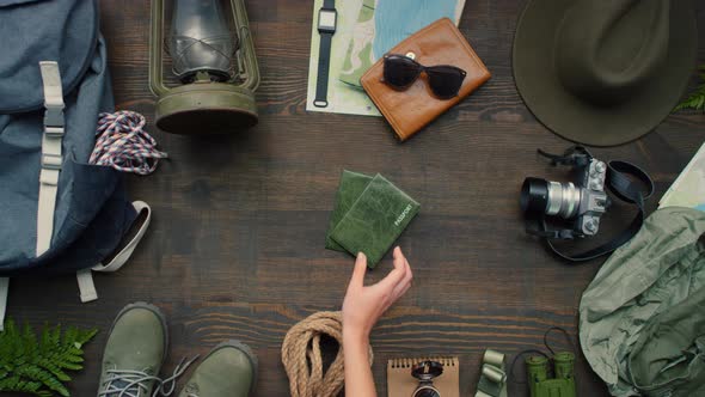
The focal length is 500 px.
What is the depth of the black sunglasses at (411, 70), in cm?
119.8
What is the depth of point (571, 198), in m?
1.179
